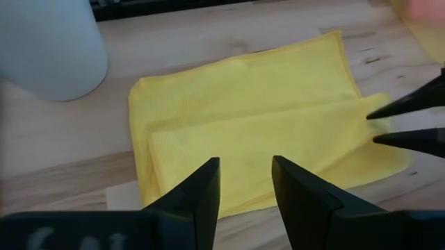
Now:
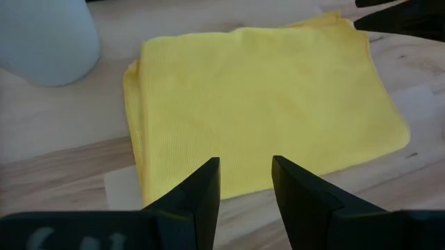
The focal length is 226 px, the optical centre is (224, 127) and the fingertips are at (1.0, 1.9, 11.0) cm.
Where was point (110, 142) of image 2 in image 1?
[114, 157]
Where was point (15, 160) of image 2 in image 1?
[18, 173]
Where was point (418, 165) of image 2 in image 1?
[419, 184]
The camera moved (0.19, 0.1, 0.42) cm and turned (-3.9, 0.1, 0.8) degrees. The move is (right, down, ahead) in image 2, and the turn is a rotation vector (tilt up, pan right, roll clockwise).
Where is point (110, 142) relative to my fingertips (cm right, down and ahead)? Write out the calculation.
In image 1: (114, 157)
Lens distortion: small
Without the rotation = (114, 157) rotated by (3.9, -0.1, -0.8) degrees = (115, 143)
Shift in x = 115 - 110 = 5 px, too small to triangulate
Depth ≈ 23.6 cm
Right of the camera = (x - centre x) * depth / focal length = (110 - 224) * 23.6 / 226 = -11.9 cm
Down from the camera = (y - centre y) * depth / focal length = (142 - 127) * 23.6 / 226 = 1.6 cm
From the fingertips = (right, down, depth) - fingertips = (-11.9, 1.6, 23.6) - (1.0, 1.9, 11.0) = (-12.9, -0.3, 12.6) cm
Between the fingers? no
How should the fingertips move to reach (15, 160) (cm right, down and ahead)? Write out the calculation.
In image 1: (18, 173)
Lens distortion: small
Without the rotation = (18, 173) rotated by (3.9, -0.1, -0.8) degrees = (20, 160)
Shift in x = 20 - 15 = 5 px, too small to triangulate
Depth ≈ 22.1 cm
Right of the camera ≈ -20.7 cm
Down from the camera ≈ 3.3 cm
From the fingertips = (right, down, depth) - fingertips = (-20.7, 3.3, 22.1) - (1.0, 1.9, 11.0) = (-21.7, 1.4, 11.1) cm
Between the fingers? no
